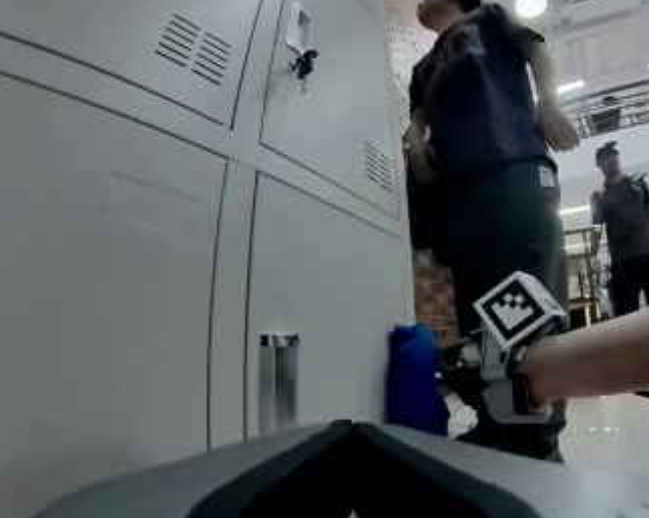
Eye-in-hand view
which of the cloth at [412, 380] and point [89, 358] does the camera see from farther away
cloth at [412, 380]
Can you tell me which is farther away, point [364, 193] or point [218, 346]?
point [364, 193]
Point [302, 169] — depth in cm?
32.5
